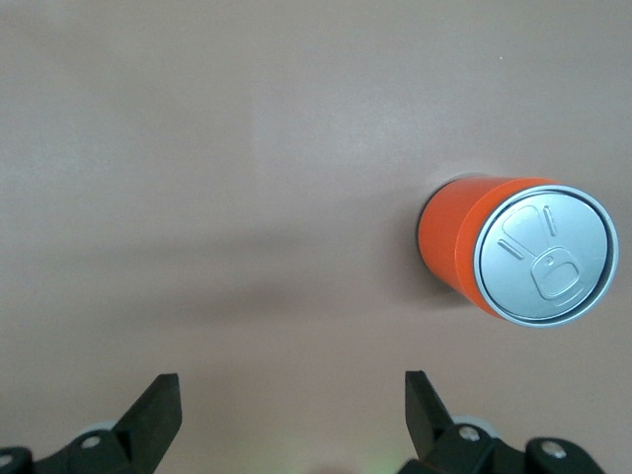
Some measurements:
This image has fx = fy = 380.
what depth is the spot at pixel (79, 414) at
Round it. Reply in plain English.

Roughly 68 centimeters.

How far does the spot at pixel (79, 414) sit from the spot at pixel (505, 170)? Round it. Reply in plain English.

roughly 85 centimeters

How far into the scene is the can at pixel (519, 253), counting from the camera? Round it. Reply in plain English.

Roughly 43 centimeters from the viewpoint.

